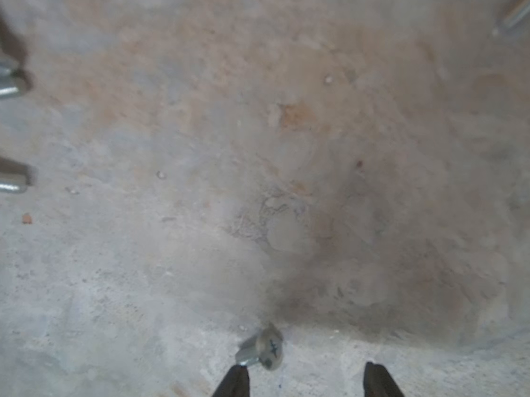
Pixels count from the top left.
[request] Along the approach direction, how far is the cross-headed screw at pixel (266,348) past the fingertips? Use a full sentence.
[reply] The forward offset of the cross-headed screw at pixel (266,348) from the gripper's fingertips along the gripper's axis is 0.5 in.
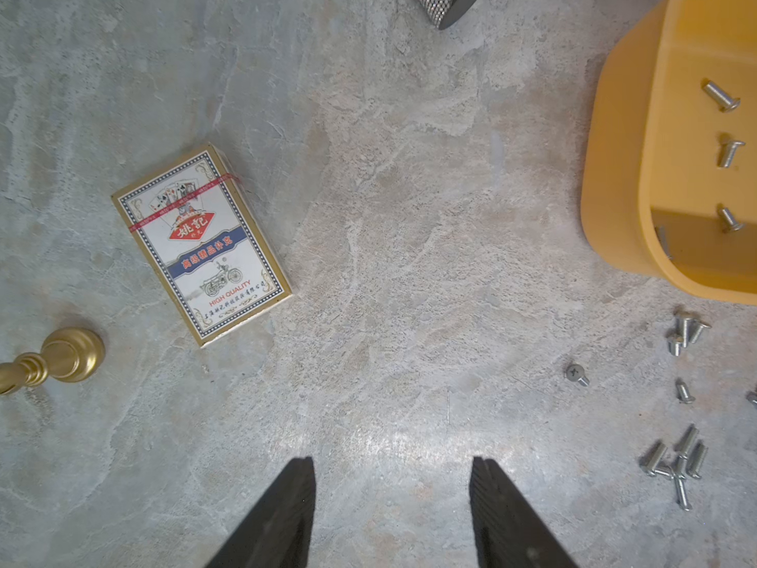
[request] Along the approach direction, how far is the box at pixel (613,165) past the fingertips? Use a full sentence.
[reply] The forward offset of the box at pixel (613,165) from the gripper's fingertips along the gripper's axis is 4.9 in.
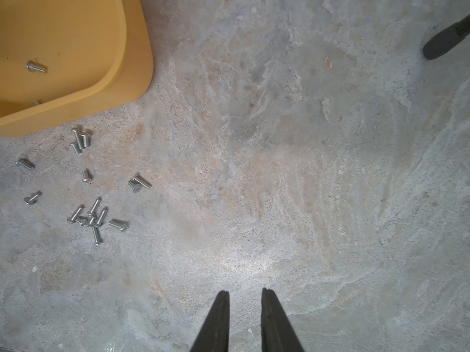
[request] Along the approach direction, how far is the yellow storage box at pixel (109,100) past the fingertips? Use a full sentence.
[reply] The forward offset of the yellow storage box at pixel (109,100) from the gripper's fingertips along the gripper's axis is 5.7 in.
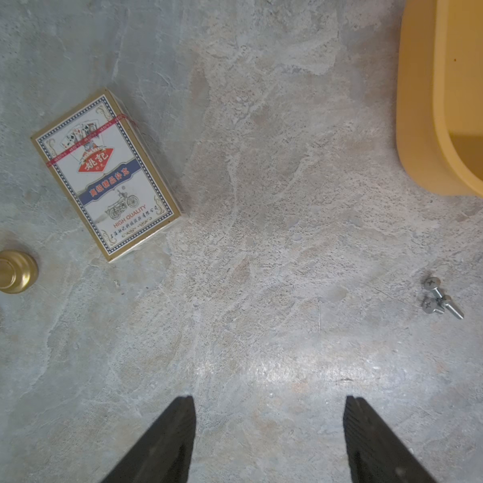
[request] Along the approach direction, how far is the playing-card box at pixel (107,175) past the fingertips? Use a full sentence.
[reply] The forward offset of the playing-card box at pixel (107,175) from the gripper's fingertips along the gripper's axis is 4.4 in.
